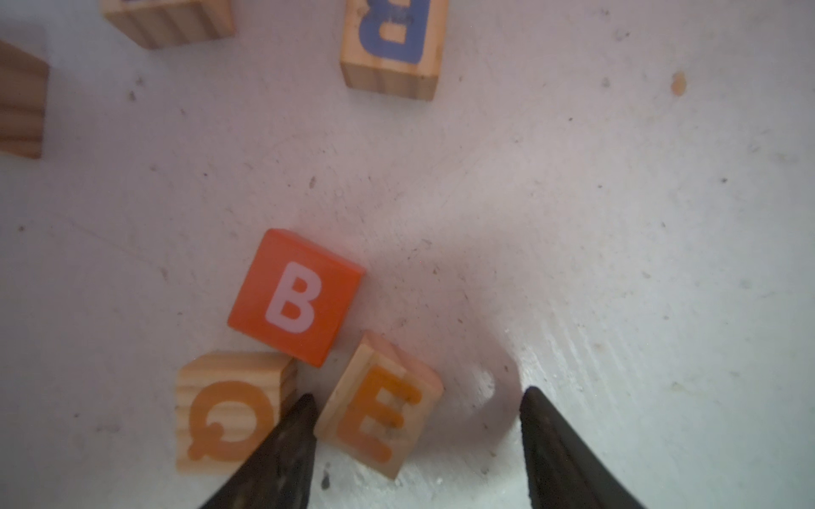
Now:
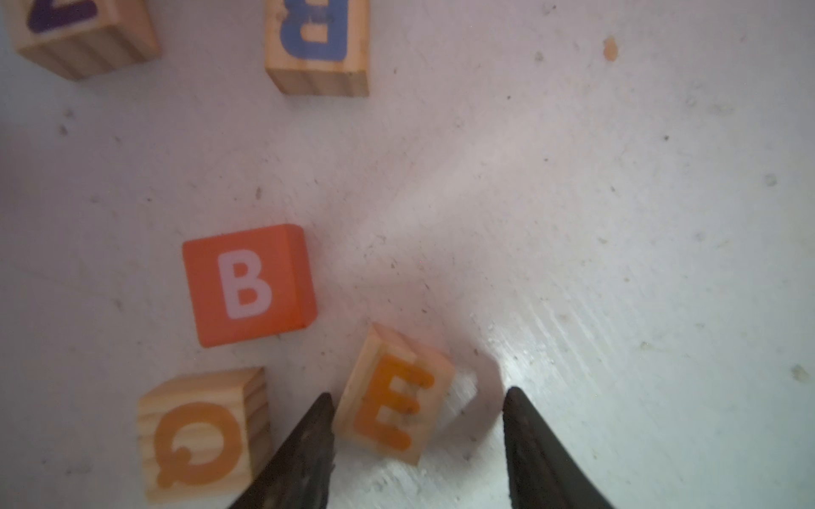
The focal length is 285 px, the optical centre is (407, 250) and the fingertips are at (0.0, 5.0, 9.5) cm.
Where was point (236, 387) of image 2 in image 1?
[274, 371]
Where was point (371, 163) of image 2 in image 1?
[426, 167]
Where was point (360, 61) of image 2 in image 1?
[434, 66]
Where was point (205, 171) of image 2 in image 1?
[263, 153]
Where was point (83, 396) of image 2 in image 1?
[122, 358]
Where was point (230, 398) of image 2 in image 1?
[268, 381]
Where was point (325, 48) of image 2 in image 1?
[402, 48]
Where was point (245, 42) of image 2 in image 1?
[318, 31]
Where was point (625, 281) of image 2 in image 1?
[664, 319]
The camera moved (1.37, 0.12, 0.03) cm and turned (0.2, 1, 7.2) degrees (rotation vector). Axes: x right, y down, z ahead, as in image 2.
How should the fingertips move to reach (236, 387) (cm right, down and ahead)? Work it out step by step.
In image 1: (274, 371)
Lens distortion: small
With the camera's turn undone = (274, 371) rotated by (-0.2, -1, -7.2) degrees = (284, 389)
Parallax in x = 284 - 236 = 48 px
Pixels from centre = 284 - 407 = -123 px
Depth = (focal length · move right - pixels from centre · move ahead) / parallax = (285 · 1.37 - (-123) · 0.03) / 48 = (390.45 - (-3.69)) / 48 = 394.14 / 48 = 8.2 cm
Right of the camera ≈ -5.0 cm
Down from the camera ≈ 3.7 cm
Offset = (right, down, depth) - fingertips = (-5.0, 3.7, 8.2) - (0.0, 5.0, 9.5) = (-5.0, -1.3, -1.3) cm
Is that point where the fingertips would close? no
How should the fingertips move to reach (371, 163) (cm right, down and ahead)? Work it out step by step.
In image 1: (426, 167)
Lens distortion: small
With the camera's turn undone = (426, 167) rotated by (-0.2, -1, -7.2) degrees = (411, 167)
Parallax in x = 411 - 371 = 40 px
Pixels from centre = 411 - 407 = 4 px
Depth = (focal length · move right - pixels from centre · move ahead) / parallax = (285 · 1.37 - 4 · 0.03) / 40 = (390.45 - 0.12) / 40 = 390.33 / 40 = 9.8 cm
Right of the camera ≈ -1.3 cm
Down from the camera ≈ -2.8 cm
Offset = (right, down, depth) - fingertips = (-1.3, -2.8, 9.8) - (0.0, 5.0, 9.5) = (-1.3, -7.8, 0.3) cm
Is that point where the fingertips would close? no
